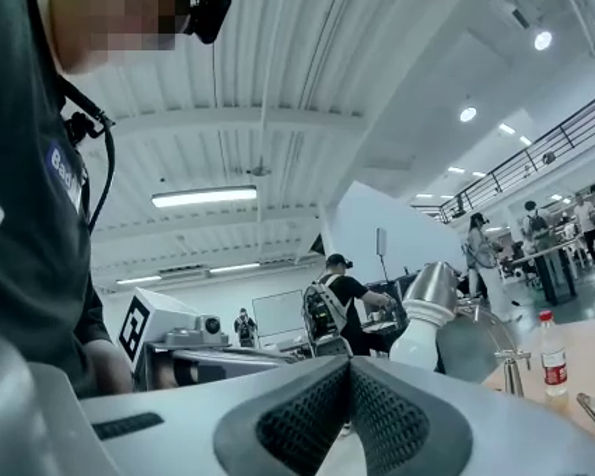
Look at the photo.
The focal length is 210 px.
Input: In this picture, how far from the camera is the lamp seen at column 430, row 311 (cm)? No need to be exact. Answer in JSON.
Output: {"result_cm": 17}
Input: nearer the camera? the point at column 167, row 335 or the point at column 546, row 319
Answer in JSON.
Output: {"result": "point at column 167, row 335"}
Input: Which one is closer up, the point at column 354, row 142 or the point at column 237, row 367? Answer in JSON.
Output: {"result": "point at column 237, row 367"}
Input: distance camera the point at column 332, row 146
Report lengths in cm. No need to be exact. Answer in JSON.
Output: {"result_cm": 231}
